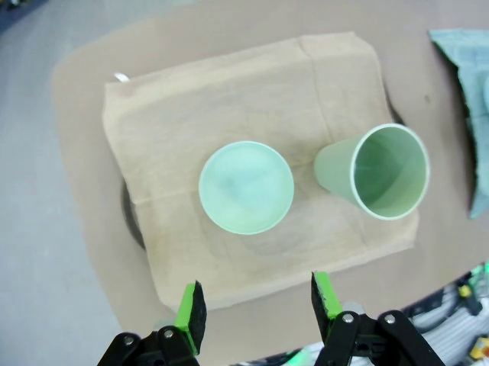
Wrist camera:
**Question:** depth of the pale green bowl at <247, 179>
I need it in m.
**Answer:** 0.380 m

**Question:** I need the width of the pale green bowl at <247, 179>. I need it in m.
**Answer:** 0.129 m

